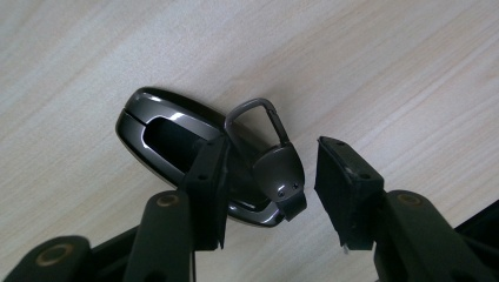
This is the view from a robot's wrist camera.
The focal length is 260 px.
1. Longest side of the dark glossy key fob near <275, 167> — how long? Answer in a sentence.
The true length of the dark glossy key fob near <275, 167>, not its pixel size, is 0.045 metres.
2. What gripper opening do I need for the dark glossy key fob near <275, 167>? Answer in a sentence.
The breadth of the dark glossy key fob near <275, 167> is about 0.016 metres.
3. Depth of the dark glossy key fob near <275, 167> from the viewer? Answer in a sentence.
The picture puts the dark glossy key fob near <275, 167> at a depth of 0.087 metres.
